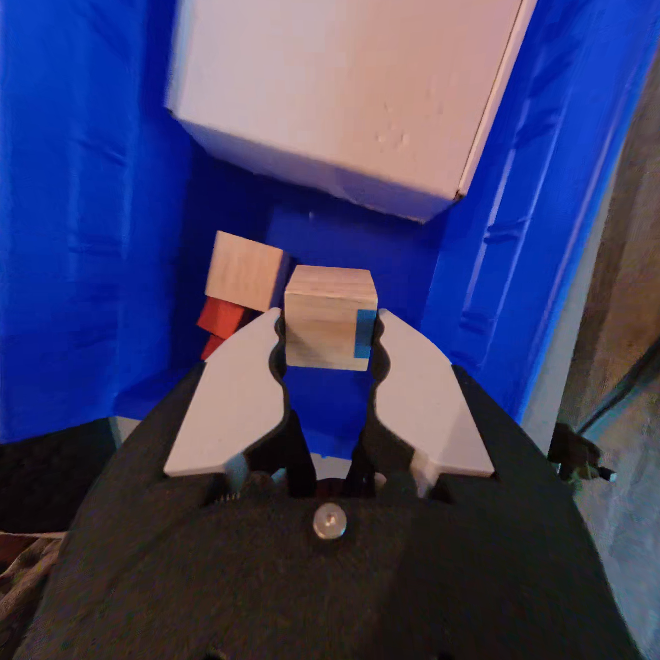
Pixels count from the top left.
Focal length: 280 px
Camera distance of point 245,285 (inches)? Format: JSON
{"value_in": 6.5}

Give me the range from the camera to point 204,326. (in inches) Format: JSON
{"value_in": 7.2}

How far is point 313,340 from me, looking through this camera (inches)? Format: JSON
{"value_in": 5.0}

How far is point 634,169 from where the picture was taken (inches)? Format: JSON
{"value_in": 33.7}

Point 234,140 is how far from point 204,326 (inches)? Format: JSON
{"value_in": 4.3}

Tell me the distance between point 562,358 and point 313,340. (in inches) Format: JSON
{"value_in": 8.3}

What's nearer the camera in this picture, point 234,140 or point 562,358? Format: JSON
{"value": "point 234,140"}

